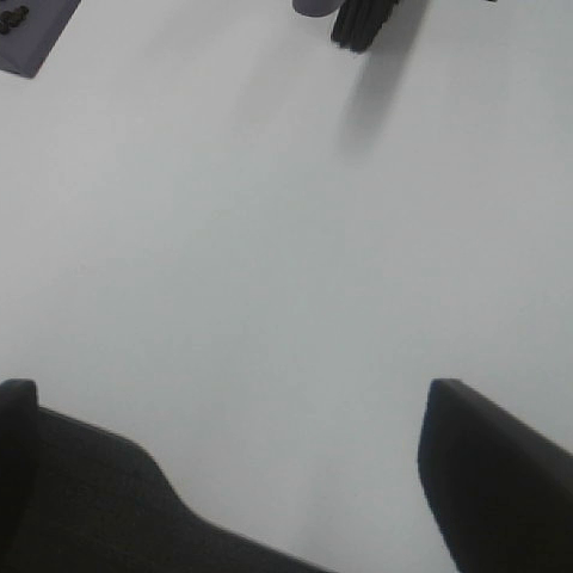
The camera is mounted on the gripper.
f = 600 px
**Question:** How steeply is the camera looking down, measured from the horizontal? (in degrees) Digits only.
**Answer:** 62

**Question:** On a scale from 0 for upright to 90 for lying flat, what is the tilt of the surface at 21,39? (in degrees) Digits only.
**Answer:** 88

